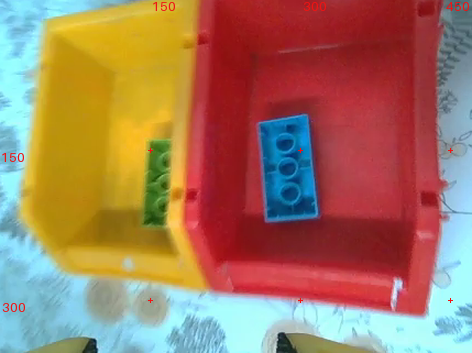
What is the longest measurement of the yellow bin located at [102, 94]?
It's about 178 millimetres long.
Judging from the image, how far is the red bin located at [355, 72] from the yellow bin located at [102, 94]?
About 188 millimetres, straight-line.
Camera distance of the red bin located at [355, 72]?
It's 278 millimetres away.
